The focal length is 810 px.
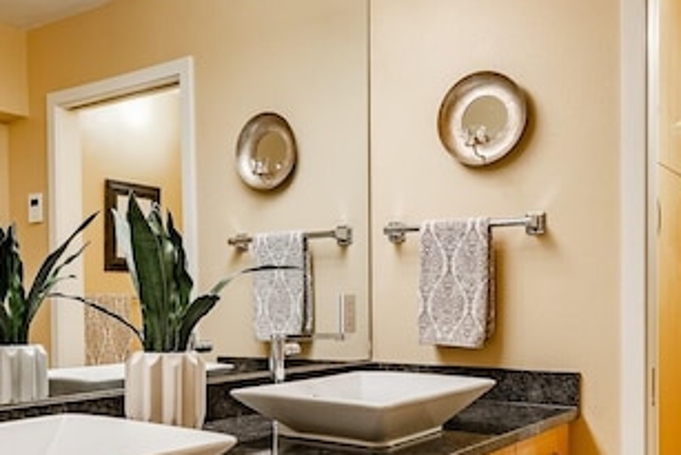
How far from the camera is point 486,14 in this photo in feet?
7.87

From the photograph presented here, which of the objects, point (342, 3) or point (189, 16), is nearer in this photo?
point (189, 16)

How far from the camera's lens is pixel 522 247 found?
2.31m

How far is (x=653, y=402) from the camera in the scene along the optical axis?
2.14m

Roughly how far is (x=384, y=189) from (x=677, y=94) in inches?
45.9

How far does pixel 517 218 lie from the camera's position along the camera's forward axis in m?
2.29

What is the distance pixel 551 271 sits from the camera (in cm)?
226

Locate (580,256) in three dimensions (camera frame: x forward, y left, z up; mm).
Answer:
(2215, -627, -83)

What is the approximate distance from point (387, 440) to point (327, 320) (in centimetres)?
87

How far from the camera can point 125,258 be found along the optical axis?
1.67 m

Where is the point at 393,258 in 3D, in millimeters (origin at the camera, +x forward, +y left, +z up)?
(2531, -159, -101)

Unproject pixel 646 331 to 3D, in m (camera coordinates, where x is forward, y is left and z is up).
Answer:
(2.13, -0.77, -0.27)

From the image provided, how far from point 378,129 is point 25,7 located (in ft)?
4.04

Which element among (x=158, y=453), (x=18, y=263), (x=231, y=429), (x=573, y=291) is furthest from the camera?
(x=573, y=291)

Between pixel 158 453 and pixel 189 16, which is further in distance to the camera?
pixel 189 16

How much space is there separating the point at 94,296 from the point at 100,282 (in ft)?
0.10

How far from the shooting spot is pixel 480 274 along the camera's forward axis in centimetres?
228

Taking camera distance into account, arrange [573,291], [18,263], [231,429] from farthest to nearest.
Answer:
[573,291]
[231,429]
[18,263]

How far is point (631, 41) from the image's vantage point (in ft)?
7.17

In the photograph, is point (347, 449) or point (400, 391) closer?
point (347, 449)

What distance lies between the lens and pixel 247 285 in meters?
2.21

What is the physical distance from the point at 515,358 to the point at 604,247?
1.26ft

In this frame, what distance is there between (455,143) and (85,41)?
112cm
